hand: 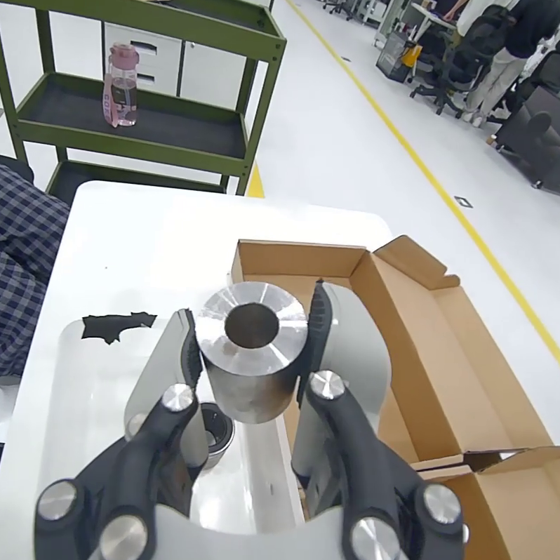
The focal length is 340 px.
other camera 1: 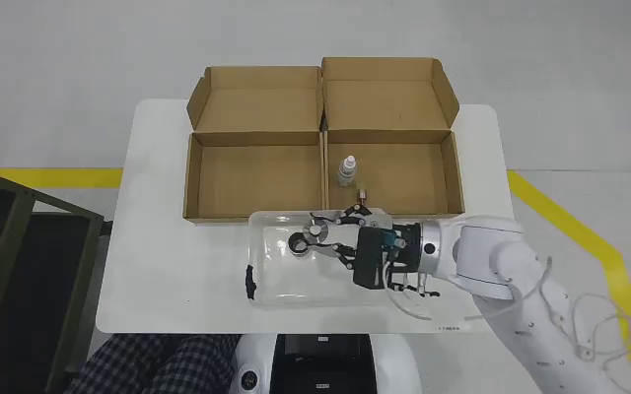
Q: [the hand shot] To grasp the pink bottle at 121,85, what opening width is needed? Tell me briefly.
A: I'd put it at 9.3 centimeters.
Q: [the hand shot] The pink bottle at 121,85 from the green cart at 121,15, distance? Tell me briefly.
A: Straight line: 31.7 centimeters.
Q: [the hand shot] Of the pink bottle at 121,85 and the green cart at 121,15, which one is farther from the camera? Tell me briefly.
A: The farther one is the pink bottle.
